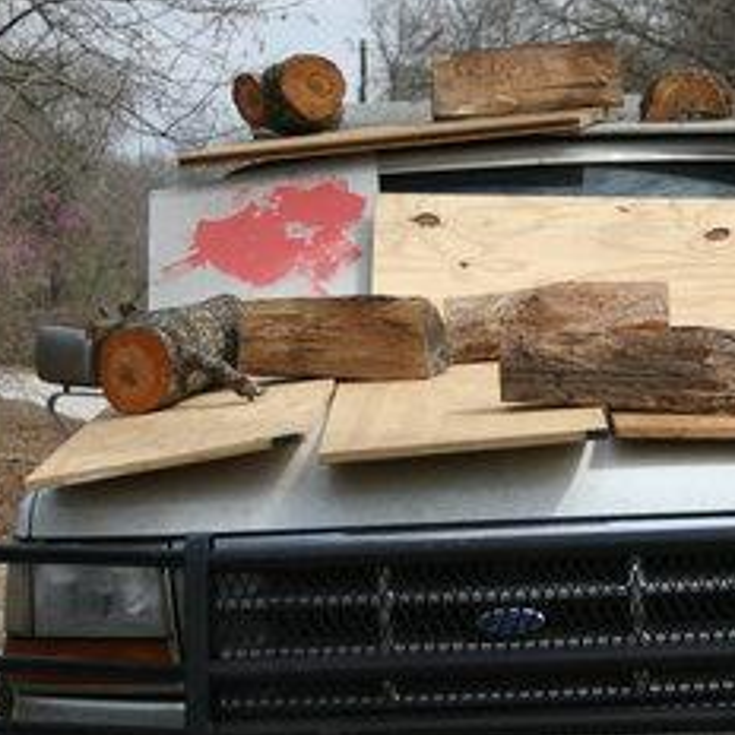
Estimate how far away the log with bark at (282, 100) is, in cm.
581.6
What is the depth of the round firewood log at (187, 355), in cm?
434.4
